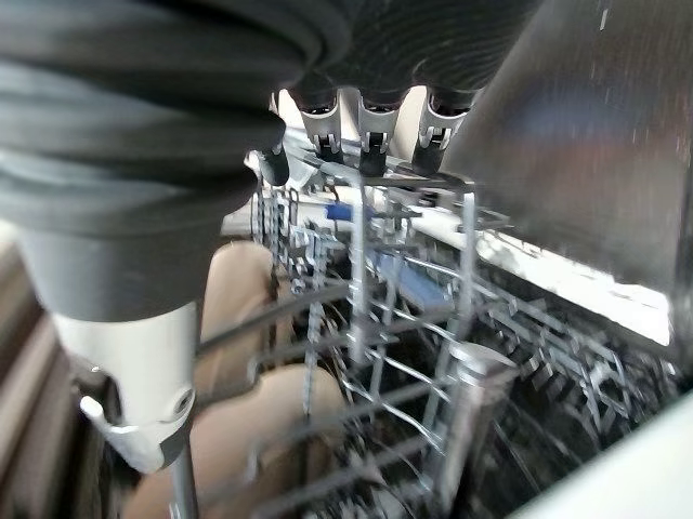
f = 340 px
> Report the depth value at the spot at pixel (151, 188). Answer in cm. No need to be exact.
I'd say 5 cm.
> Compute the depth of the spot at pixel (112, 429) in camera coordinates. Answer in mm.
Roughly 82 mm.
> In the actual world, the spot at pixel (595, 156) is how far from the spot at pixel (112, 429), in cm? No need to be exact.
I'd say 32 cm.
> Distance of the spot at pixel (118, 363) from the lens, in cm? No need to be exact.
It's 7 cm away.
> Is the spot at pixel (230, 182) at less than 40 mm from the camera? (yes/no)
no
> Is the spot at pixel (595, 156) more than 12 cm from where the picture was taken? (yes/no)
yes
